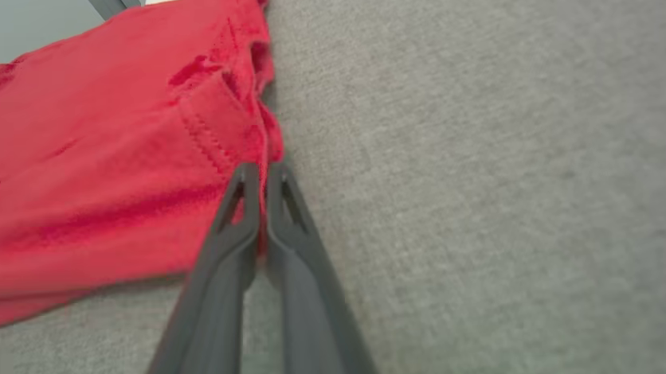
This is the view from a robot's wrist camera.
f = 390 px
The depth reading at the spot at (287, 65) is 6.0 inches.
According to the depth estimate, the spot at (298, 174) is 4.8 inches from the camera.
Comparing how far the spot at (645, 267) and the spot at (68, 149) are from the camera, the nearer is the spot at (645, 267).
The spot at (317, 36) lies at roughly 6.3 inches from the camera.
